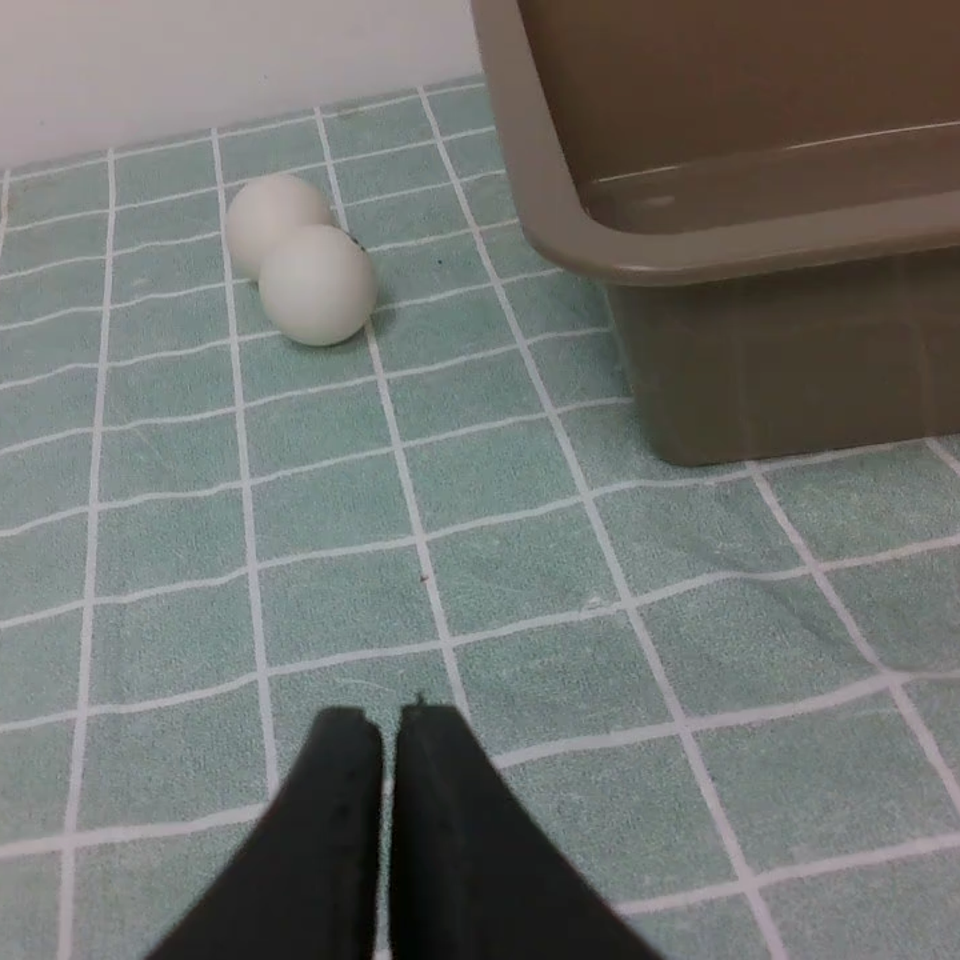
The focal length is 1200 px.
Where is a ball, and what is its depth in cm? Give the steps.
Pixel: (316, 275)
Edges: (277, 246), (360, 329)
Apparent span = sqrt((360 - 277)^2 + (329 - 246)^2) = 117 px
Real span: about 3.8 cm
Depth = focal length * real span / apparent span = 1200 * 3.8 / 117 = 39.0 cm
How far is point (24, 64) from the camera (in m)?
0.527
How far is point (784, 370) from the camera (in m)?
0.302
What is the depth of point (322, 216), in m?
0.431
